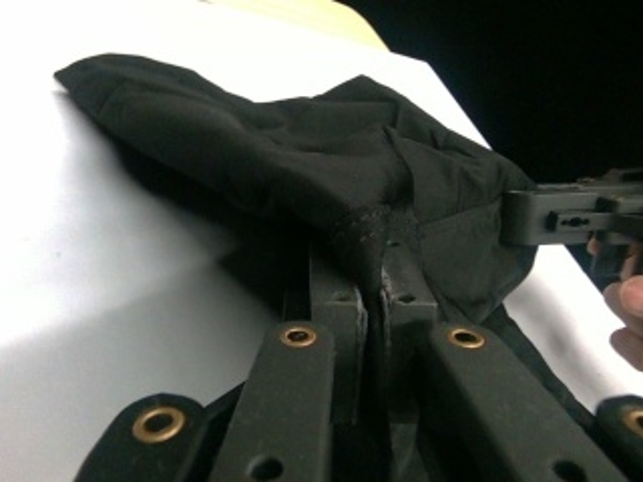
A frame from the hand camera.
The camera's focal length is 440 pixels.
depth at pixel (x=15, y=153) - 12 centimetres
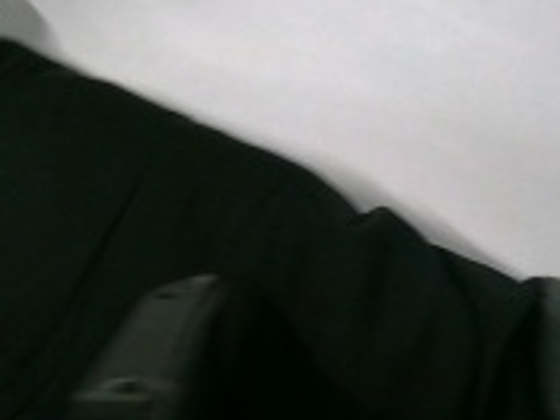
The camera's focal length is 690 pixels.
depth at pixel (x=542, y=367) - 9 centimetres
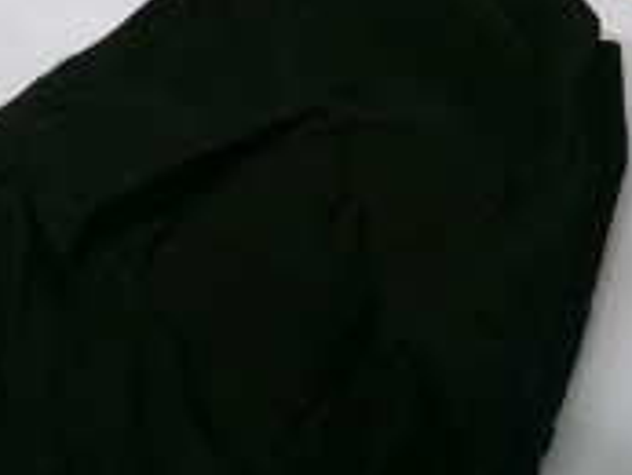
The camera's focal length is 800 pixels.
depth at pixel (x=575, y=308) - 19 centimetres
